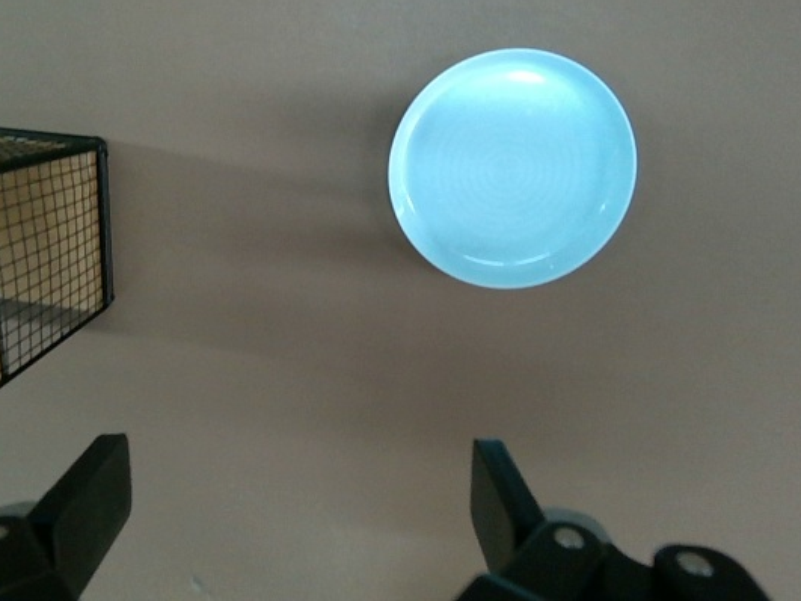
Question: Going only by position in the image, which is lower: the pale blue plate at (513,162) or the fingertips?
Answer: The fingertips are lower in the image.

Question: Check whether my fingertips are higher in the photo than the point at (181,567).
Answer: Yes.

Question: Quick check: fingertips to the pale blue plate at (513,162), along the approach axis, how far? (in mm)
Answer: 303 millimeters.

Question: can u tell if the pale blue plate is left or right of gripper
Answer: From what I can see, right.

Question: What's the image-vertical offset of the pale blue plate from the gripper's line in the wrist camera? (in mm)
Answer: Estimate: 87 millimeters up.

